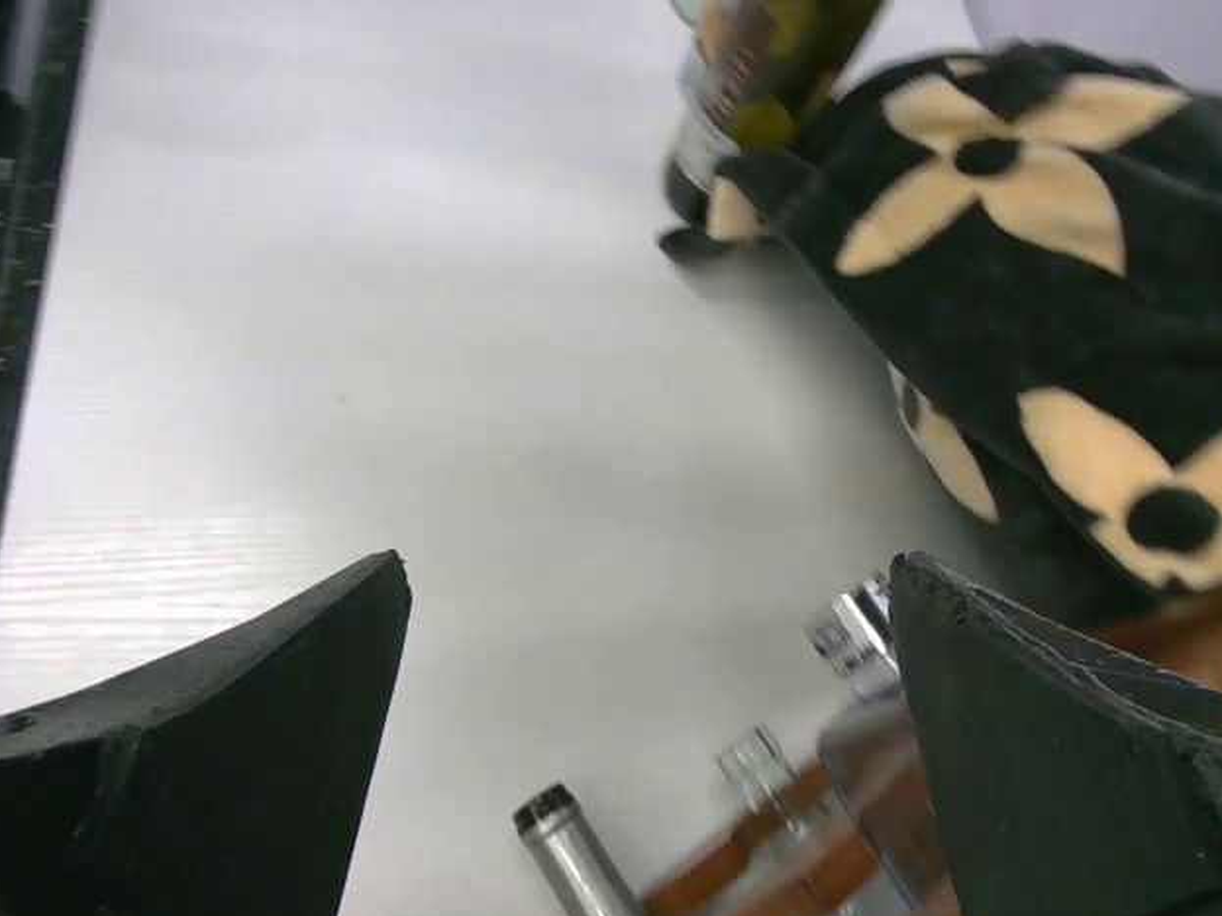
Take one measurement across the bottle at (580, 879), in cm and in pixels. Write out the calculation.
Actual size ≈ 2.6 cm
Endpoints: (556, 895), (610, 861)
Size in the image = √((610 − 556)² + (895 − 861)²) = 64 px
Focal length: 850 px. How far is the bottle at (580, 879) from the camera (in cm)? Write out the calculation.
Distance = focal length × actual size ÷ size in the image = 850 × 2.6 ÷ 64 = 34.5 cm
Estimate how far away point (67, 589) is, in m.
0.377
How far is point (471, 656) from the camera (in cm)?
41.9
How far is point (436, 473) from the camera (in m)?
0.454
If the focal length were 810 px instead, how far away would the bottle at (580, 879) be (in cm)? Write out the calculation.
Distance = focal length × actual size ÷ size in the image = 810 × 2.6 ÷ 64 = 32.9 cm
